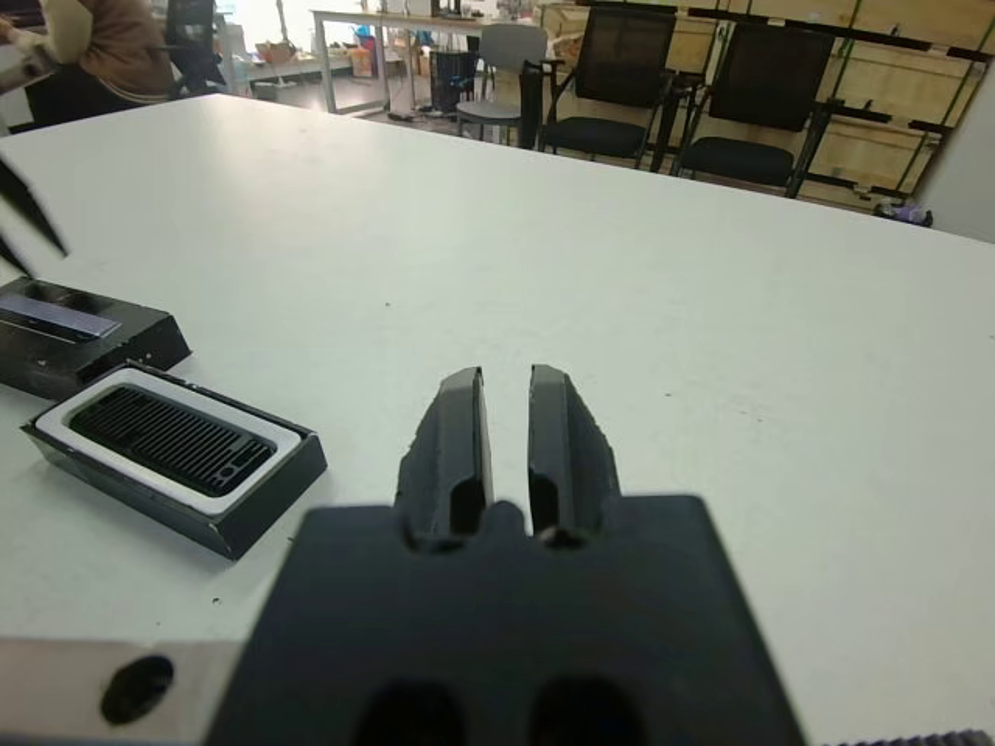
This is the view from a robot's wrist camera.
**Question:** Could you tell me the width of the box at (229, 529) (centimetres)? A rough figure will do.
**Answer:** 5 centimetres

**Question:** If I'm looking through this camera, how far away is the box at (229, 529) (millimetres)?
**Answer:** 155 millimetres

